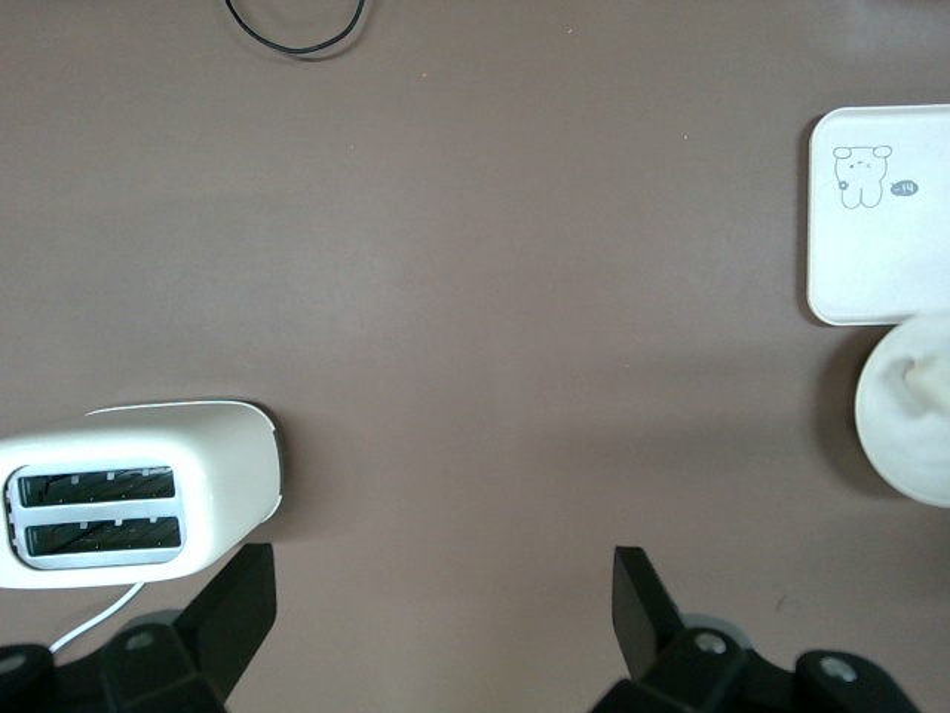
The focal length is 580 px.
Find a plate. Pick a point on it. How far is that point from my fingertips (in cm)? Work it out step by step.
Where the fingertips would meet: pixel (443, 580), depth ≈ 16.4 cm
Plate: pixel (906, 418), depth ≈ 60.7 cm
Ahead = object depth - fingertip depth = 60.7 - 16.4 = 44.3 cm
Right of the fingertips ≈ 46.4 cm
Down from the fingertips ≈ -0.3 cm
Distance = sqrt(ahead^2 + right^2 + down^2) = sqrt(44.3^2 + 46.4^2 + (-0.3)^2) = 64.2 cm
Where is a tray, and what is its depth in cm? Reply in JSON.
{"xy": [883, 239], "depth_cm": 59.2}
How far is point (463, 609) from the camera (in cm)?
62.8
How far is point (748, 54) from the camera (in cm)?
58.3
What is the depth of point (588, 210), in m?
0.596
